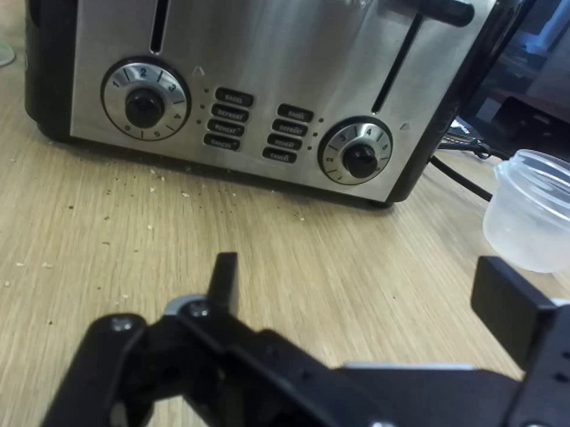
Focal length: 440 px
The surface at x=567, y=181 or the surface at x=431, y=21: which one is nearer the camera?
The surface at x=431, y=21, it seems.
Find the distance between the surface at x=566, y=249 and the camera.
It's 32.9cm away.
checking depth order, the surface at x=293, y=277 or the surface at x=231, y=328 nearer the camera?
The surface at x=231, y=328 is nearer.
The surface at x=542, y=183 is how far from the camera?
Depth: 32.8cm.
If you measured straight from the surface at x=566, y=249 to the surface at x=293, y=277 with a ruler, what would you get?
Best guess: 21.9cm.
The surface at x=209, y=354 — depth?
10.1cm or so.
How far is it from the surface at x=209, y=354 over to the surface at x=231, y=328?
The distance is about 0.8cm.
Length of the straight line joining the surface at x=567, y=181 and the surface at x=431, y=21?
20.0cm or so.
